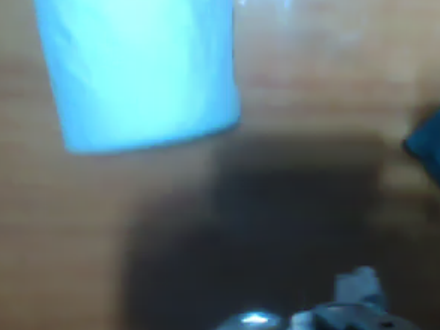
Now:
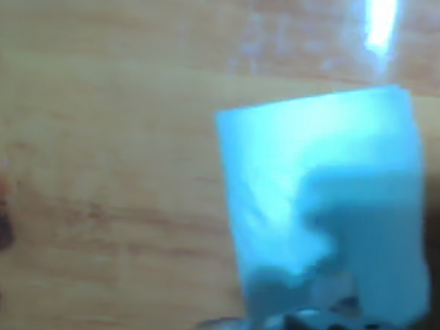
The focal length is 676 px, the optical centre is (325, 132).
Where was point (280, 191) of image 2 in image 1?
[83, 11]
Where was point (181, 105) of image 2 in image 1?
out of view
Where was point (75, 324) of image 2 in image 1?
out of view
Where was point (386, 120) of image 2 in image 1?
out of view
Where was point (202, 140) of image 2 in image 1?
out of view
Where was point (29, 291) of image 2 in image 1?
out of view
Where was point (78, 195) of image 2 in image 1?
out of view
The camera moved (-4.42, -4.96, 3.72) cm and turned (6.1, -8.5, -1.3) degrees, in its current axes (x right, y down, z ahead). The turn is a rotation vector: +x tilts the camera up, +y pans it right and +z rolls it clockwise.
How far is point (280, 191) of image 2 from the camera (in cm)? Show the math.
In image 1: (83, 11)
Lens distortion: small
With the camera's turn undone = (83, 11) rotated by (-6.1, 8.5, 1.3) degrees = (195, 84)
Shift in y = 84 − 191 = -107 px
Pixels from centre = 84 − 132 = -48 px
Depth = (focal length × move down − pixels from centre × move ahead) / shift = (676 × (-4.96) − (-48) × 3.72) / (-107) = (-3352.96 − (-178.56)) / (-107) = -3174.4 / (-107) = 29.7 cm
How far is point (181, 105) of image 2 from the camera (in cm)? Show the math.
In image 1: out of view, so can't triangulate
Depth ≈ 38.4 cm
